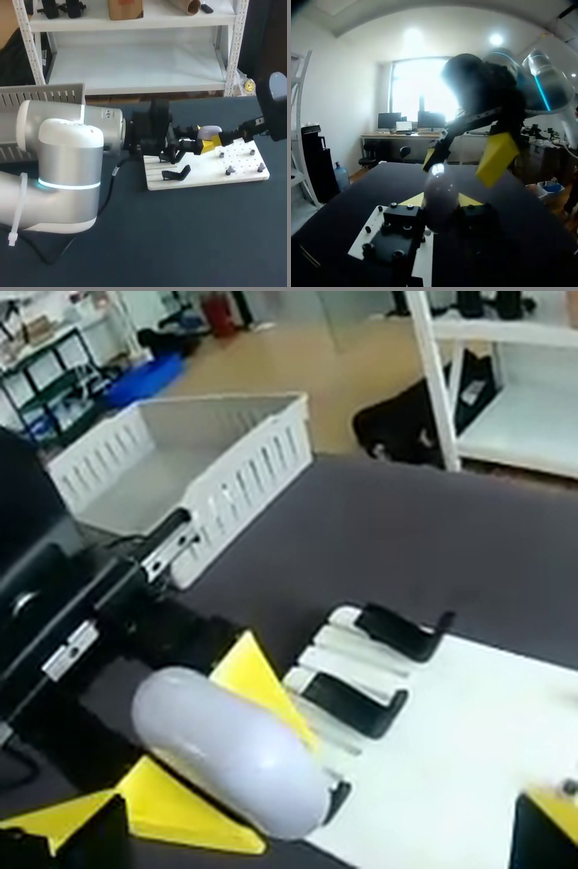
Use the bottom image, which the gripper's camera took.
the earbud case at pixel (229,749) maximum length = 55 millimetres.
